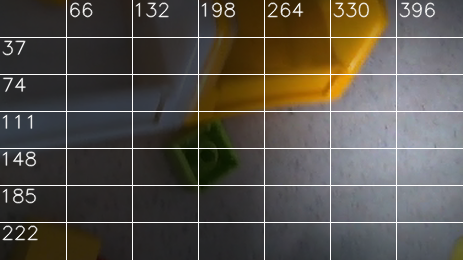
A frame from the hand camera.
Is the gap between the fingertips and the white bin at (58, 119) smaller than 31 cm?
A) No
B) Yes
B
